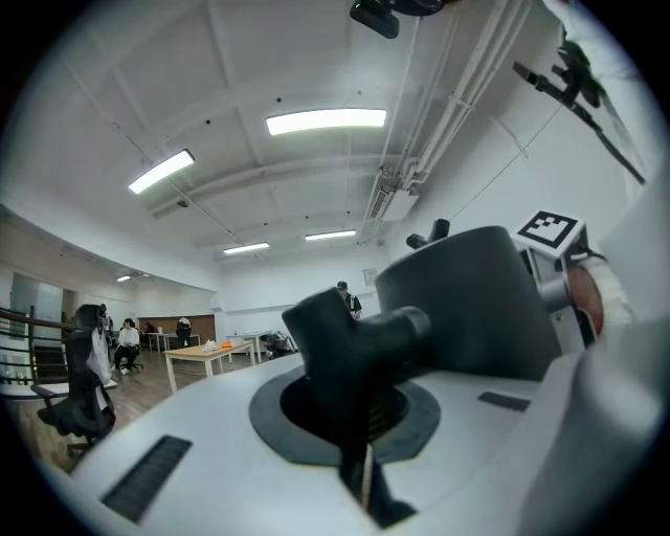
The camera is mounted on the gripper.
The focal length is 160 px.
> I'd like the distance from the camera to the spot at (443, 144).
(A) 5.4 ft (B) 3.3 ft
A
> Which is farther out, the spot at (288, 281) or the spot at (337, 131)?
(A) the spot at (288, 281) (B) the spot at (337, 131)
A
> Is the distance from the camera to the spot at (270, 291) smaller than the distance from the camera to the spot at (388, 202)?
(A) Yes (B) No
B
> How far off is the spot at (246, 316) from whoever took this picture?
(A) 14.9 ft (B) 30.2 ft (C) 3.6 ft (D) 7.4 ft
A
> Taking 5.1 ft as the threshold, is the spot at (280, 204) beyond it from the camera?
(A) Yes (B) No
A
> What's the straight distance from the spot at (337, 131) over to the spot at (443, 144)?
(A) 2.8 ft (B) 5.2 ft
B
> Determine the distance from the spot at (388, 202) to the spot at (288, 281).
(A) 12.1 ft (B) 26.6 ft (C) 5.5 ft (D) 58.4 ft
A
